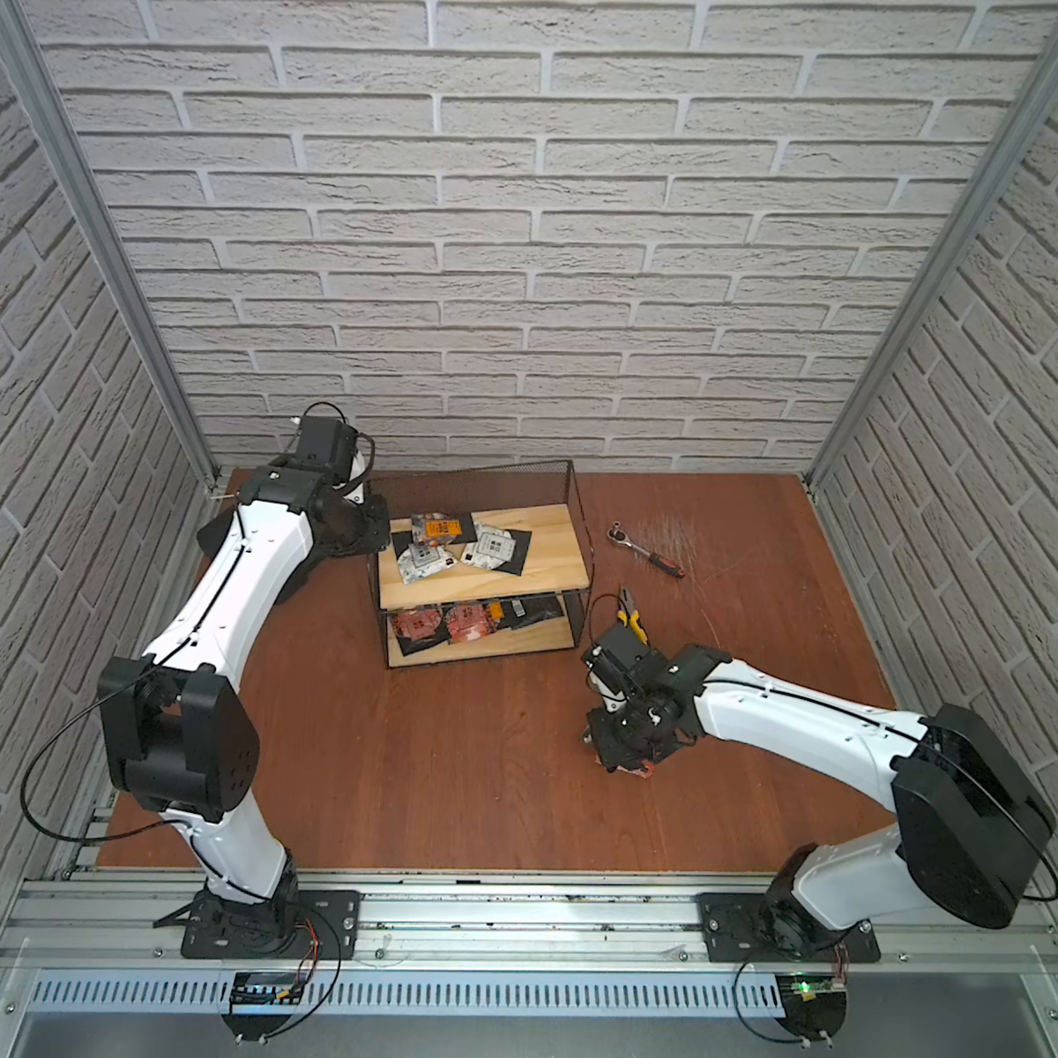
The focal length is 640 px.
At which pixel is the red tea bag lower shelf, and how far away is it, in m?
(411, 623), 0.994 m
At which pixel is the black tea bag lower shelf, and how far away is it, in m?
(517, 611), 1.009 m
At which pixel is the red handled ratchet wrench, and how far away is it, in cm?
(617, 532), 112.0 cm
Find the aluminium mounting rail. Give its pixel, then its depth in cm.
(413, 930), 76.6 cm
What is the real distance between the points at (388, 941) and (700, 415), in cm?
96.0
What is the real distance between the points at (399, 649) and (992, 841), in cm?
71.6
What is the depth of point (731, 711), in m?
0.569
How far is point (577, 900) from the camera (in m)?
0.785
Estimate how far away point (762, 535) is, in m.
1.138
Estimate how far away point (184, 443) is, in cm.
117.1
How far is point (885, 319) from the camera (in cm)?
101.1
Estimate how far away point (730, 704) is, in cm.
57.3
